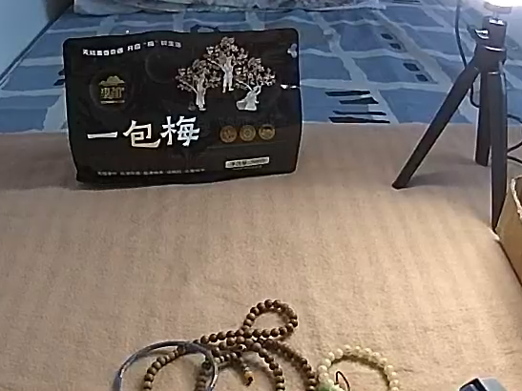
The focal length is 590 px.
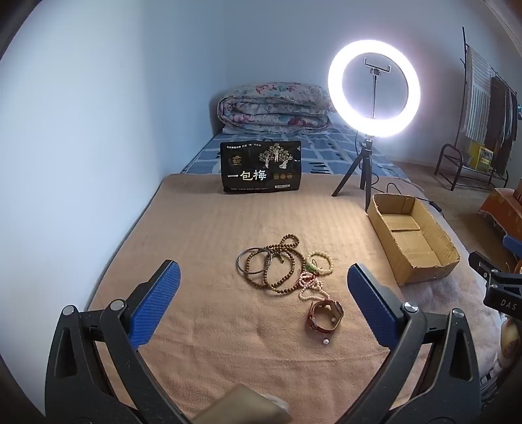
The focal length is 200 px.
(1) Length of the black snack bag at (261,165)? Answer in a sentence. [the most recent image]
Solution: That's around 23.7 cm.
